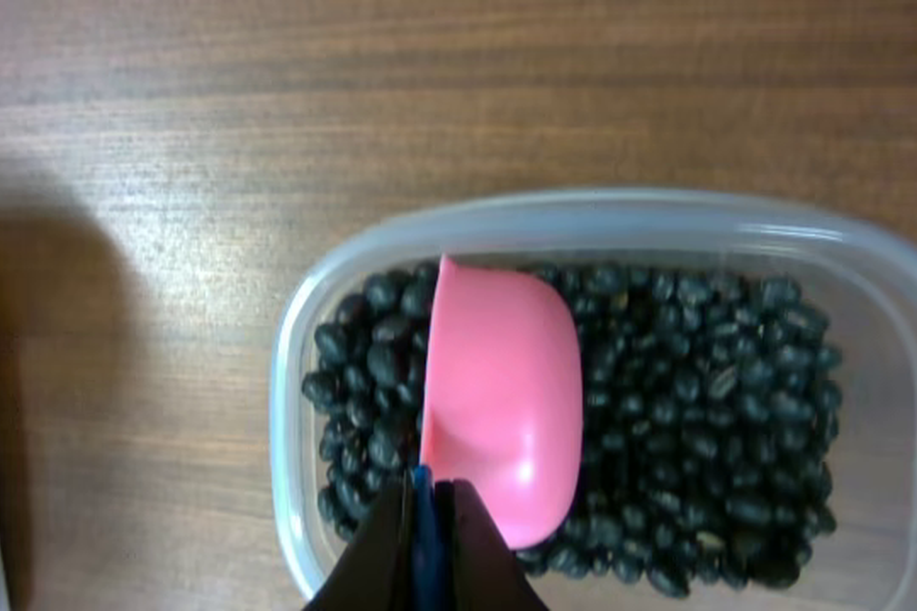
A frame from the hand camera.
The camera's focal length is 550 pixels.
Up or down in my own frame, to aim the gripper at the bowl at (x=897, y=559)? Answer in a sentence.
For pointing at the bowl at (x=897, y=559), the required vertical shift in the end effector's frame is down.
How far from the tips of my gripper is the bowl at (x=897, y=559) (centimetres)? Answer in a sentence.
The bowl at (x=897, y=559) sits 19 centimetres from the gripper's fingertips.
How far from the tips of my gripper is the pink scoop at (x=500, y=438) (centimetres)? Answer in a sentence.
The pink scoop at (x=500, y=438) sits 3 centimetres from the gripper's fingertips.
